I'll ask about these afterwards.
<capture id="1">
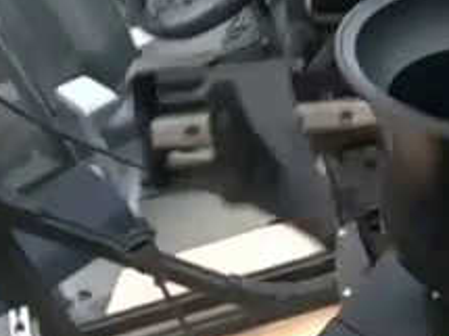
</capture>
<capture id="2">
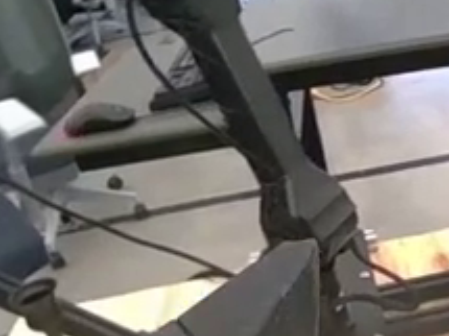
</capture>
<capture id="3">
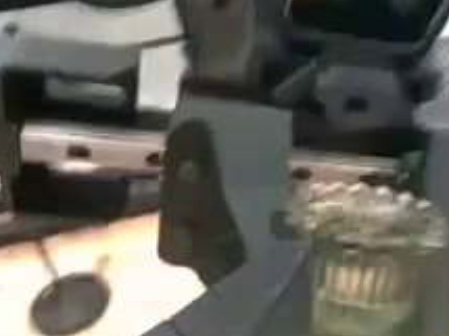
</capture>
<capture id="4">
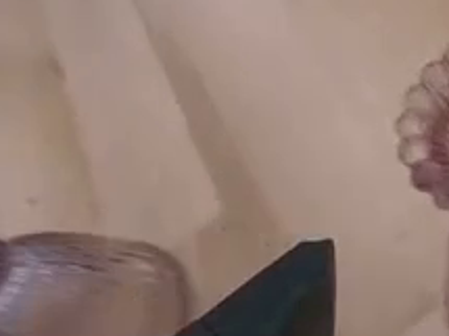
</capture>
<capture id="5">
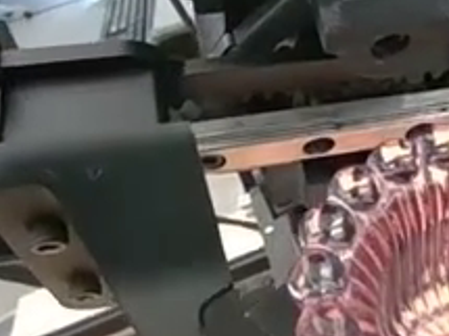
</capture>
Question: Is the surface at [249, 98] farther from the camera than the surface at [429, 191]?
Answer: yes

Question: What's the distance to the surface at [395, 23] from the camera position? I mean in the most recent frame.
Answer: about 10.1 cm

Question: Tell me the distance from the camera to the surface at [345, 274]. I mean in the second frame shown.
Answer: about 65.8 cm

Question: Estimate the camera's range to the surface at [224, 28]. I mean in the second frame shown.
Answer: about 57.2 cm

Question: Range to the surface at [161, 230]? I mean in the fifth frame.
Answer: about 10.4 cm

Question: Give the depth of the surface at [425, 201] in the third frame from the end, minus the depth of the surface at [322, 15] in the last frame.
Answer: 6.1 cm

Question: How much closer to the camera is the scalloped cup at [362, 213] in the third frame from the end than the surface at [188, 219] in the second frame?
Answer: 273.0 cm

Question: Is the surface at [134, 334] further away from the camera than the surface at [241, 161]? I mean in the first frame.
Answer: yes

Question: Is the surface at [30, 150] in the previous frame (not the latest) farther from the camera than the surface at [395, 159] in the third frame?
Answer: yes

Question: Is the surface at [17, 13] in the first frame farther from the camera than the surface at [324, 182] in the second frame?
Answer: yes

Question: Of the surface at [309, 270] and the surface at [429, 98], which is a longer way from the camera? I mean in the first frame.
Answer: the surface at [309, 270]

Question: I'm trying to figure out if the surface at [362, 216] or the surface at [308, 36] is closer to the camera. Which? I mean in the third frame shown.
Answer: the surface at [362, 216]

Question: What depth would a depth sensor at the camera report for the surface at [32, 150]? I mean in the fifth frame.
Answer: about 10.0 cm

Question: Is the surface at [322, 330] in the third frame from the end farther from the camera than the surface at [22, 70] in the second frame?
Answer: no

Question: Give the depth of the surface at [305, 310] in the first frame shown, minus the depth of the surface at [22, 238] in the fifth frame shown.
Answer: 60.8 cm

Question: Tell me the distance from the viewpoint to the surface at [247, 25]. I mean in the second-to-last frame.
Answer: about 30.1 cm

